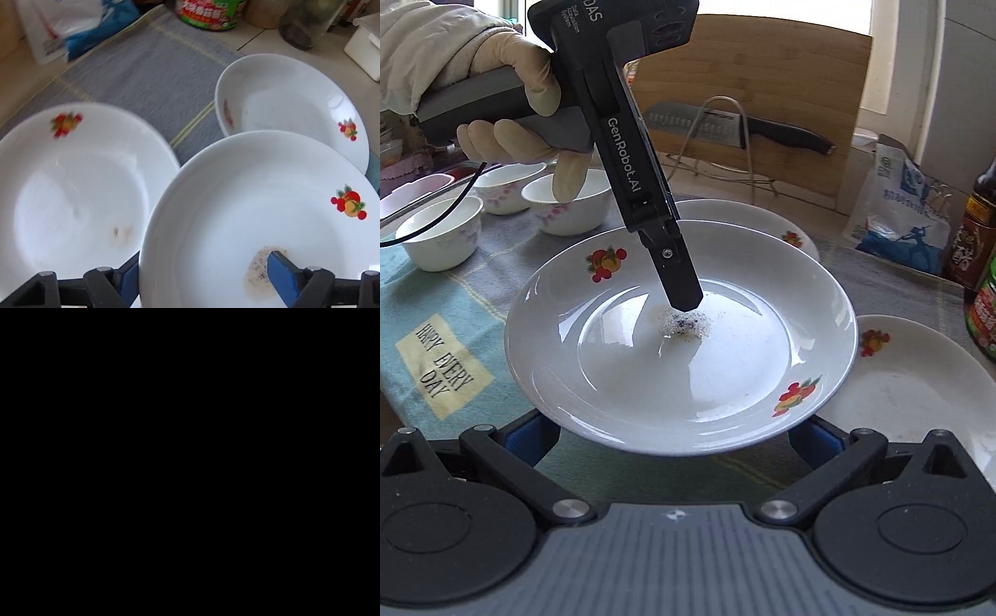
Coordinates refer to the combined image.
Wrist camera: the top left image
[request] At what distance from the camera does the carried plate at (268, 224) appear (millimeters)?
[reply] 161 mm from the camera.
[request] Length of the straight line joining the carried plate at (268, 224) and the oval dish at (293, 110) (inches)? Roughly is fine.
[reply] 7 in or so.
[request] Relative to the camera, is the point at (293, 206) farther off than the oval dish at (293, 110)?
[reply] no
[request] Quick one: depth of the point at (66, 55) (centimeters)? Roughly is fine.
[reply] Looks like 29 cm.
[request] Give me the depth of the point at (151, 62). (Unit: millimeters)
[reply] 297 mm or so.
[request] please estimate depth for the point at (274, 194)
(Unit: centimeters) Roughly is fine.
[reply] Approximately 17 cm.
